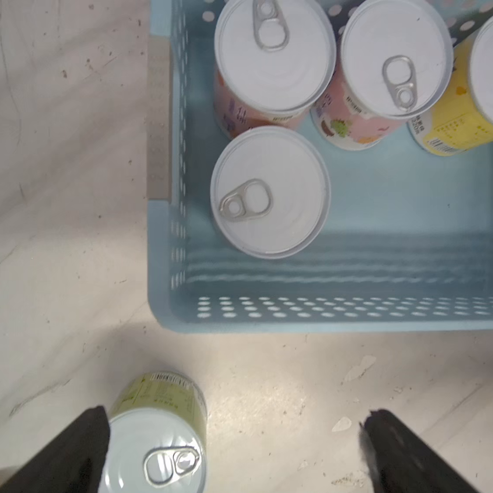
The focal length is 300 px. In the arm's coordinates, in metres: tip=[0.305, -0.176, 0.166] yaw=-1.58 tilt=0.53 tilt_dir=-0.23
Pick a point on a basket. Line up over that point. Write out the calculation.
Basket: at (433, 253)
Going straight down, the gripper lands at: (218, 335)
Gap right in the image ≈ 0.189 m
Gap up in the image ≈ 0.063 m
Image right, in the arm's axes = (cos(yaw), sin(yaw)) = (cos(-1.58), sin(-1.58)) = (-0.009, -1.000)
Image up, in the arm's axes = (-sin(yaw), cos(yaw)) = (1.000, -0.009)
Move = gap right · image right + gap up · image up = 0.189 · (-0.009, -1.000) + 0.063 · (1.000, -0.009) = (0.061, -0.190) m
Goal = tip + move = (0.305, -0.176) + (0.061, -0.190) = (0.366, -0.366) m
Distance to move = √(0.061² + (-0.190)²) = 0.200 m
Lined up to begin with (within 0.02 m)? 0.200 ≥ 0.02, so no
